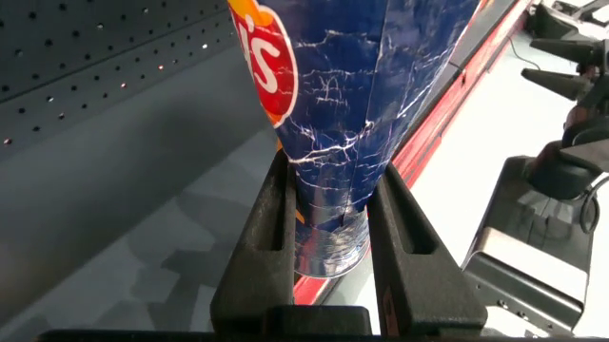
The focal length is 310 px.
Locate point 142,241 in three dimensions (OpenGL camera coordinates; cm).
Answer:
(-14.2, -5.8, -27.0)

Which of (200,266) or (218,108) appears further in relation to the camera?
(218,108)

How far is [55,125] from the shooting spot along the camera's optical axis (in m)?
0.32

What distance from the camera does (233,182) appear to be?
324 millimetres

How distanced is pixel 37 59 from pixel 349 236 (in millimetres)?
331

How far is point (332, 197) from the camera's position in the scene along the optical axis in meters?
0.09

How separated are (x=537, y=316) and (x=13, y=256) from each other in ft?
1.97

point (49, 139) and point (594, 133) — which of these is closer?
point (49, 139)

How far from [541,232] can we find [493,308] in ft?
0.53

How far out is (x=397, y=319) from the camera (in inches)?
2.83

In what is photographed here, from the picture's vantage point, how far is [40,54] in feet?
0.91

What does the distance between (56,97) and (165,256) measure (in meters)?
0.20

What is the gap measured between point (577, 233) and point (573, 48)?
0.943 ft

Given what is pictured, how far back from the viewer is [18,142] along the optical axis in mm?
299

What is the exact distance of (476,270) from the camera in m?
0.47

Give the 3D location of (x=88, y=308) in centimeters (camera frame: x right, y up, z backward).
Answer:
(-16.5, -10.1, -23.4)

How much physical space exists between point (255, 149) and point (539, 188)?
501 millimetres

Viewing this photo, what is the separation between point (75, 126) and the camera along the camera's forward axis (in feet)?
1.09

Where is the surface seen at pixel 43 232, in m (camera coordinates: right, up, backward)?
(-0.221, -0.048, -0.260)

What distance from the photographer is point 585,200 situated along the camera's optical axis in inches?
20.53

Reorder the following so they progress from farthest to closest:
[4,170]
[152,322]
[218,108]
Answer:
[218,108], [4,170], [152,322]

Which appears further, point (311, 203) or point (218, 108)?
point (218, 108)

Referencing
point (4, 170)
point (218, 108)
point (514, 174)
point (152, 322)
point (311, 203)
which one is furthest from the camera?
point (514, 174)
